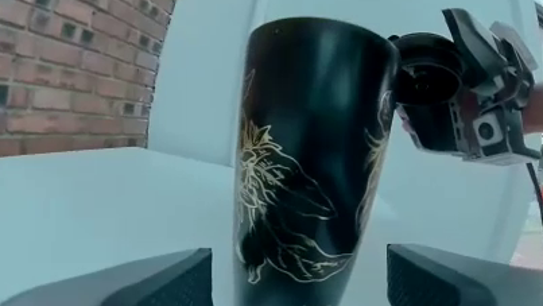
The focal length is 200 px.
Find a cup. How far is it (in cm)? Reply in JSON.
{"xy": [315, 112], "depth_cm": 6.7}
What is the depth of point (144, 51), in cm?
58.1
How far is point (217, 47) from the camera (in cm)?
61.2
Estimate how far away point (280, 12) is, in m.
0.575
